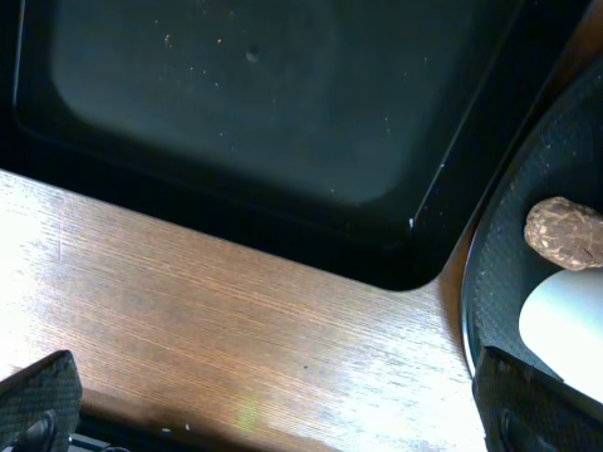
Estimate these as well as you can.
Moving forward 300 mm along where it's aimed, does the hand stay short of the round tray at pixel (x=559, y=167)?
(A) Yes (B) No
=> (B)
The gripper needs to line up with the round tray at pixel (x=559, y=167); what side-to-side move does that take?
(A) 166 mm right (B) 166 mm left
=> (A)
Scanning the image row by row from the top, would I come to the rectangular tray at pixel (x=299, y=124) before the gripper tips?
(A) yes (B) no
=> (A)
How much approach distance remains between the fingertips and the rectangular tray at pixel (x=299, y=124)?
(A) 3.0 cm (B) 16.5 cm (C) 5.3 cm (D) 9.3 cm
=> (B)
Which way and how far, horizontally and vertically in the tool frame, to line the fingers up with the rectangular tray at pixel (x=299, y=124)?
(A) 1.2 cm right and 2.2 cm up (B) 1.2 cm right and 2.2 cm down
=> (A)
